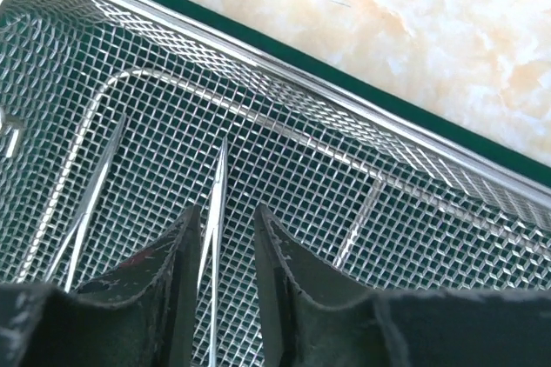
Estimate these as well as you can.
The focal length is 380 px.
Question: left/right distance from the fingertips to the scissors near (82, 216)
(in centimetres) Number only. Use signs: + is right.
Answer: -7.9

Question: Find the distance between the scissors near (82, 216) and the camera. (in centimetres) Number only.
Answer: 20.1

